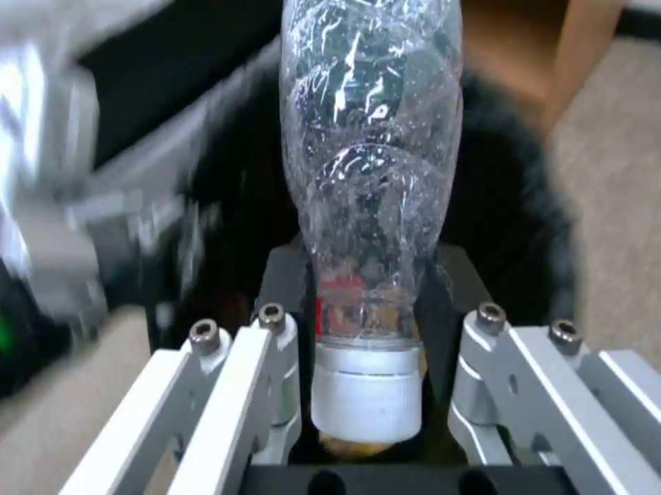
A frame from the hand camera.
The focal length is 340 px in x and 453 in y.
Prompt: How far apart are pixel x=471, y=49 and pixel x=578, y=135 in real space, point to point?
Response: Around 9.5in.

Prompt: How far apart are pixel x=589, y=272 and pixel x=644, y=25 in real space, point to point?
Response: Around 20.3in.

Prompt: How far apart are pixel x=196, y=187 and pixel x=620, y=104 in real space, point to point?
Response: Around 31.2in.

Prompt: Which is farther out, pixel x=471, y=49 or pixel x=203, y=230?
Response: I'd go with pixel x=471, y=49.

